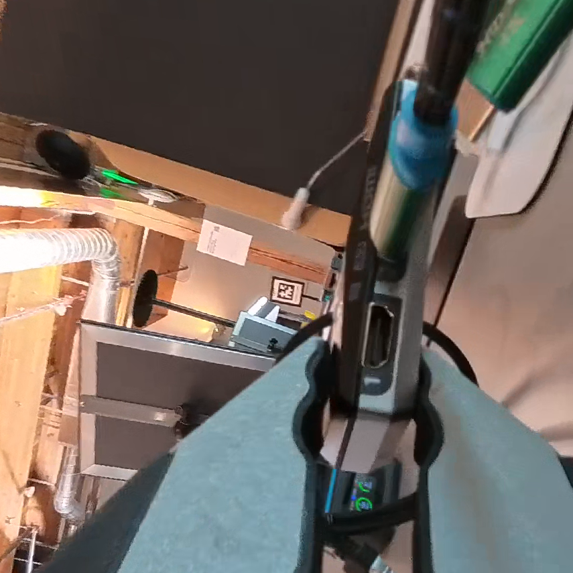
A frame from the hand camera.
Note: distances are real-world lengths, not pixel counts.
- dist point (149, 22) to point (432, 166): 32.2 cm
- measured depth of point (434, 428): 9.5 cm
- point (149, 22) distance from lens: 37.5 cm
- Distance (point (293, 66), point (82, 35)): 19.8 cm
